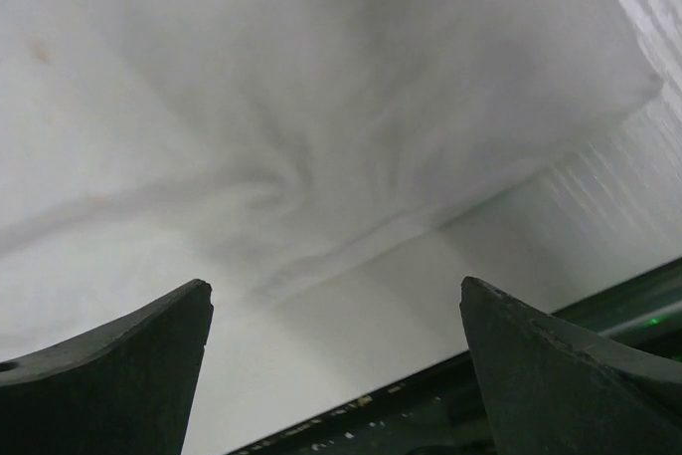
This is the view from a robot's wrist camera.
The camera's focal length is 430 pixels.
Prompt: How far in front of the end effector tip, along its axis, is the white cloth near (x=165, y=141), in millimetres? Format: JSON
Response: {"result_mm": 77}

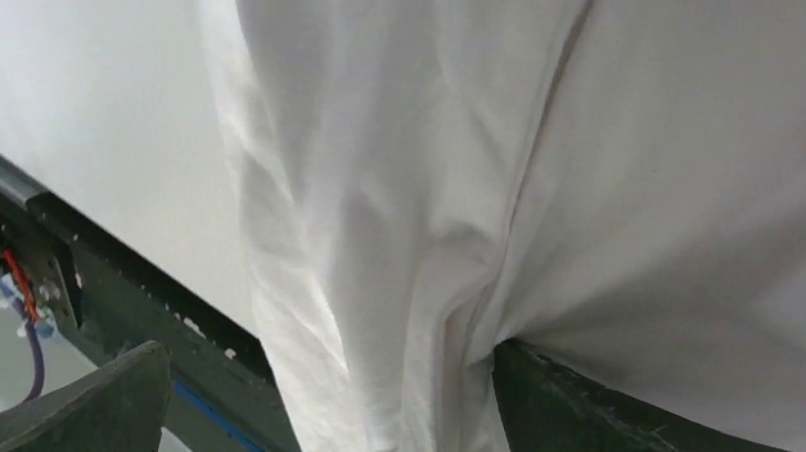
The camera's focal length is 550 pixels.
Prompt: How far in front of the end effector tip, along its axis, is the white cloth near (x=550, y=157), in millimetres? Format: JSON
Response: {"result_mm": 14}

